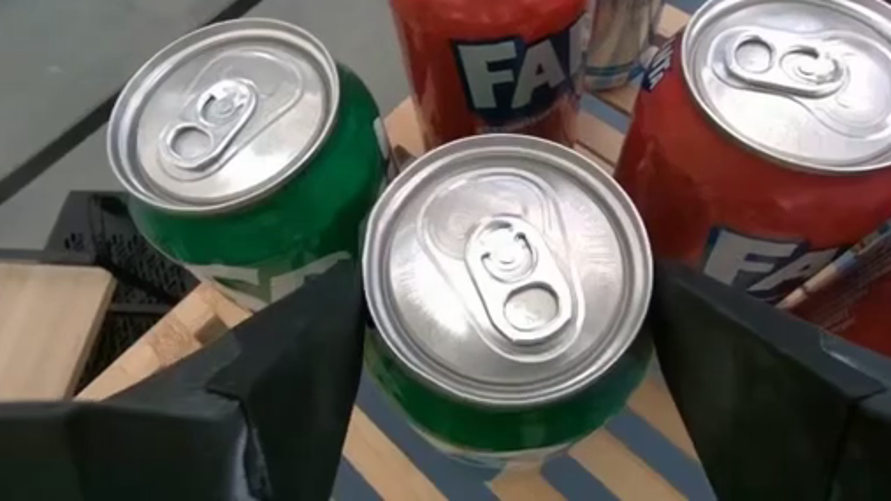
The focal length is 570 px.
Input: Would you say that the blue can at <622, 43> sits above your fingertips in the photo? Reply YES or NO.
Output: YES.
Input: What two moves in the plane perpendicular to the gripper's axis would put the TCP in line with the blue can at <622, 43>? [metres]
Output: 0.062 m right and 0.031 m up.
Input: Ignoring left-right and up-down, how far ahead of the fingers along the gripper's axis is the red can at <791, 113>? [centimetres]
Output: 1.4 cm.
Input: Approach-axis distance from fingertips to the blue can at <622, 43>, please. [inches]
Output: 6.2 in.
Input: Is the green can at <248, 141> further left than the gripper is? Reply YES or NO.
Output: YES.
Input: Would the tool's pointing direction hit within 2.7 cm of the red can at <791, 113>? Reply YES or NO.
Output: NO.
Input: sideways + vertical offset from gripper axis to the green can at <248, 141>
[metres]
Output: 0.053 m left and 0.025 m up.
